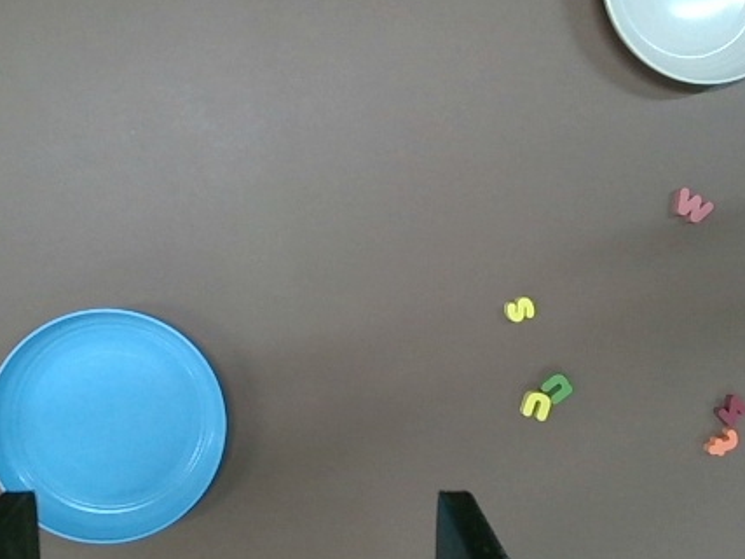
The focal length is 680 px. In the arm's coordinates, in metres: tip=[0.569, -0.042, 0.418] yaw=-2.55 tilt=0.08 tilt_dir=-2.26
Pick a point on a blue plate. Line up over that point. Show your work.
Blue plate: at (105, 425)
Where the gripper would land: (235, 289)
Offset right in the picture ≈ -0.113 m
Offset up in the picture ≈ -0.113 m
Picture right, in the arm's axes = (cos(yaw), sin(yaw)) = (cos(-2.55), sin(-2.55)) = (-0.830, -0.558)
Picture up, in the arm's axes = (-sin(yaw), cos(yaw)) = (0.558, -0.830)
Move = offset right * picture right + offset up * picture up = -0.113 * (-0.830, -0.558) + (-0.113) * (0.558, -0.830) = (0.031, 0.157) m
New position = tip + move = (0.569, -0.042) + (0.031, 0.157) = (0.600, 0.115) m
Distance to move = sqrt(0.031^2 + 0.157^2) = 0.160 m
Already lined up (within 0.02 m)? 0.160 >= 0.02, so no
